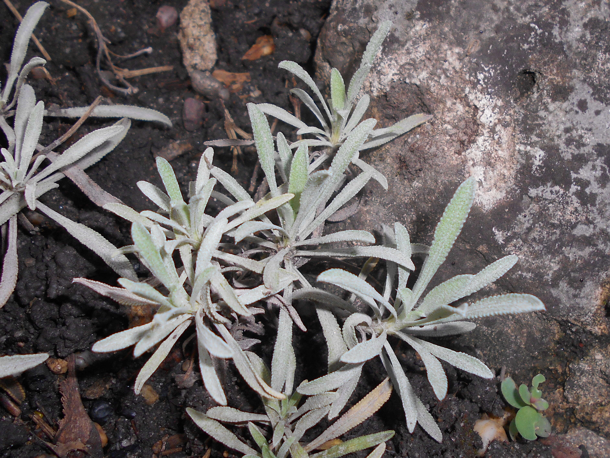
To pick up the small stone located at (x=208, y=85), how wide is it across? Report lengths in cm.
I'd estimate 0.8 centimetres.

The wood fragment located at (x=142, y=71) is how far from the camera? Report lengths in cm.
The wood fragment located at (x=142, y=71) sits about 15.7 centimetres away.

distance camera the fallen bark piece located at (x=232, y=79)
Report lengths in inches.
6.3 inches from the camera.

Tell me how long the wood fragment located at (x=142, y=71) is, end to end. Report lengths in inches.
Around 0.8 inches long.

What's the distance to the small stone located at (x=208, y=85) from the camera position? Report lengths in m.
About 0.154 metres from the camera.

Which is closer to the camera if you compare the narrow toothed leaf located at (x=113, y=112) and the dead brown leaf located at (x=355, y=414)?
The dead brown leaf sits closer.

